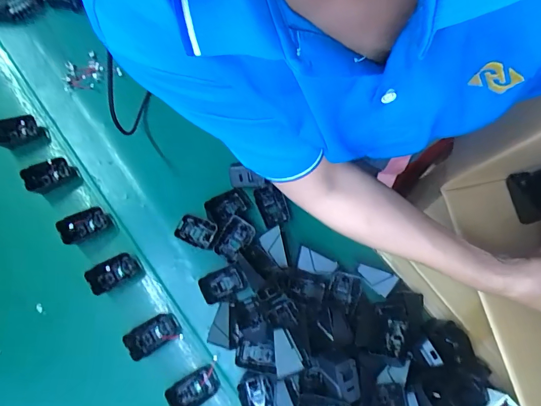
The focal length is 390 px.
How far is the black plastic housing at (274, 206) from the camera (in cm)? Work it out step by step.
Opposite edges: (266, 184), (283, 223)
Physical size ≈ 6.8 cm
Size in the image = √((283 - 266)² + (223 - 184)²) = 43 px
Depth = focal length · physical size / size in the image = 390 · 6.8 / 43 = 61.7 cm
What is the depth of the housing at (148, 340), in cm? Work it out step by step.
Opposite edges: (127, 350), (176, 320)
Physical size ≈ 8.3 cm
Size in the image = √((176 - 127)² + (350 - 320)²) = 57 px
Depth = focal length · physical size / size in the image = 390 · 8.3 / 57 = 56.8 cm
